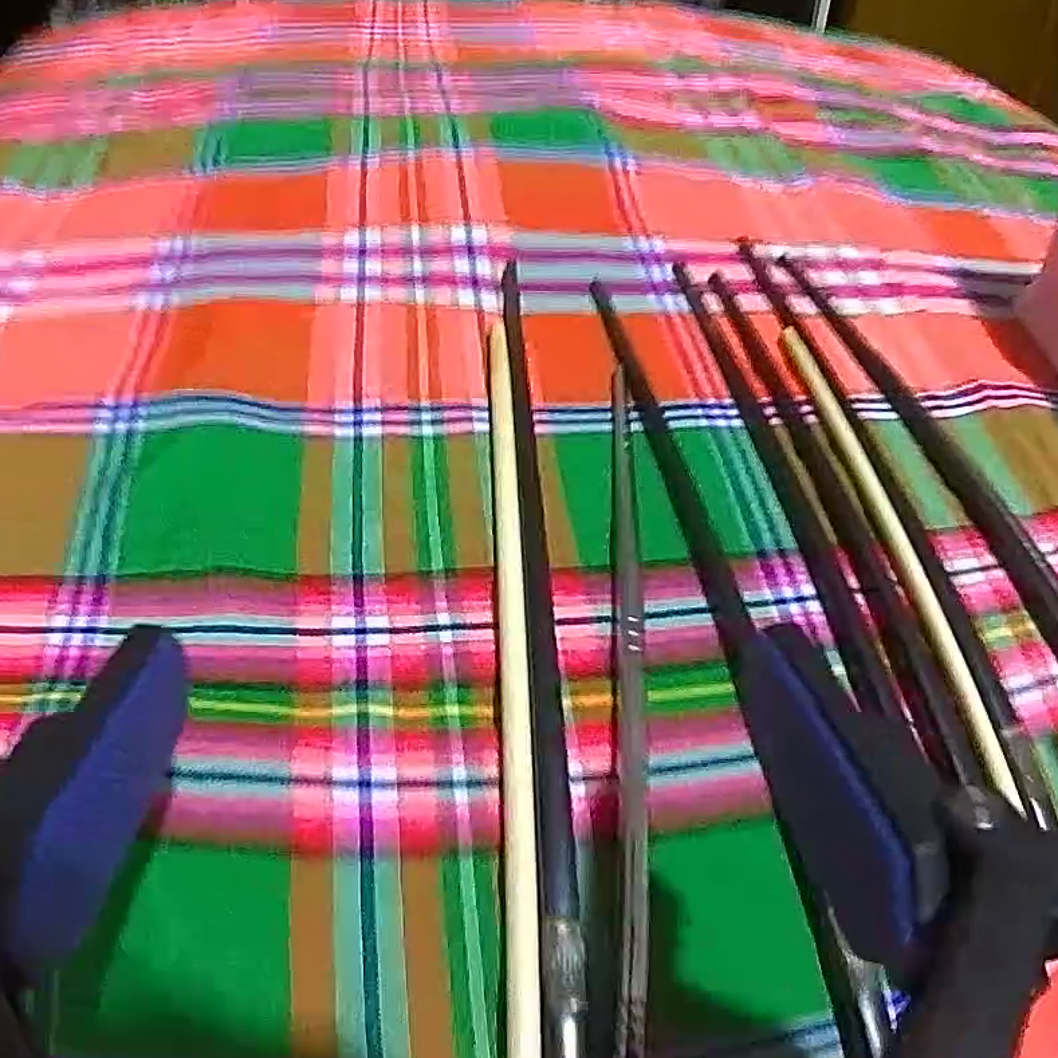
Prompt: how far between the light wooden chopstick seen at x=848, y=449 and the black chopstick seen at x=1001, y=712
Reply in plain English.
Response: Between the light wooden chopstick seen at x=848, y=449 and the black chopstick seen at x=1001, y=712, the distance is 8.4 centimetres.

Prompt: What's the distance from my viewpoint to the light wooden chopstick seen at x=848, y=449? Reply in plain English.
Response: From the lens, the light wooden chopstick seen at x=848, y=449 is about 20.7 centimetres away.

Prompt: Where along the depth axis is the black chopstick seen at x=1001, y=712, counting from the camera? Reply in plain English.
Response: The range from the camera to the black chopstick seen at x=1001, y=712 is 14.7 centimetres.

